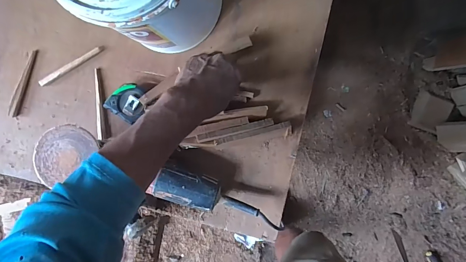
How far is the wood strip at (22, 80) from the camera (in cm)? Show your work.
Edges: (31, 51), (11, 117)
True span: about 12.8 cm
Span in pixels = sqrt((31 - 11)^2 + (117 - 51)^2) = 69 px
Focal length: about 300 px
Depth = focal length * true span / span in pixels = 300 * 12.8 / 69 = 55.7 cm
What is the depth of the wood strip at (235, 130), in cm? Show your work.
Edges: (196, 139), (273, 121)
True span: about 12.8 cm
Span in pixels = sqrt((273 - 196)^2 + (139 - 121)^2) = 79 px
Depth = focal length * true span / span in pixels = 300 * 12.8 / 79 = 48.6 cm
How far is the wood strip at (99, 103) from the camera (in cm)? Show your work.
Edges: (98, 68), (102, 140)
True span: about 12.9 cm
Span in pixels = sqrt((102 - 98)^2 + (140 - 68)^2) = 72 px
Depth = focal length * true span / span in pixels = 300 * 12.9 / 72 = 53.8 cm
